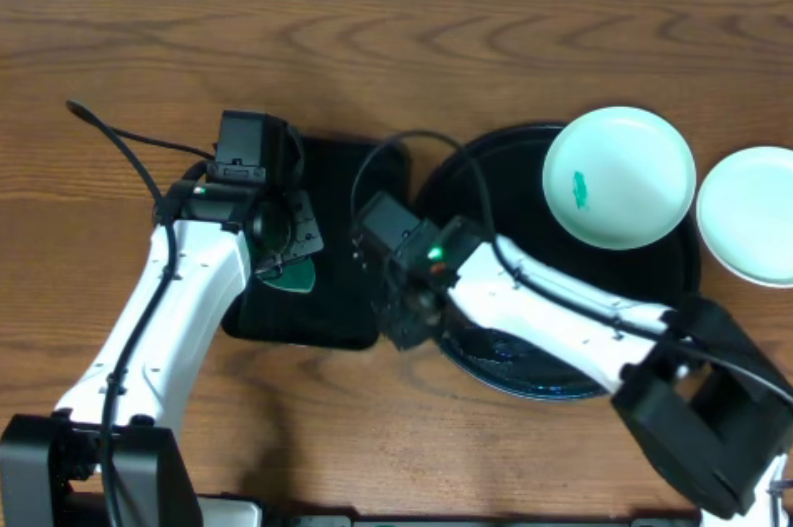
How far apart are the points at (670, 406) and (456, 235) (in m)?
0.240
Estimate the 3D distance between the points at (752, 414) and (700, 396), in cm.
3.5
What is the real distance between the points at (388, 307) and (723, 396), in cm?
37.8
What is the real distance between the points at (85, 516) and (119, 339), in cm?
10.5
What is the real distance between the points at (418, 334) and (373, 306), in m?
0.055
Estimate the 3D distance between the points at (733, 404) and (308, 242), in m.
0.432
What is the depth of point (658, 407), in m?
0.459
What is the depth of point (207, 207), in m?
0.574
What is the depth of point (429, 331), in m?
0.792
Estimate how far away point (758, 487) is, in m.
0.527
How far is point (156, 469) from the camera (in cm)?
41.0
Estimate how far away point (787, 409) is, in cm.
49.5
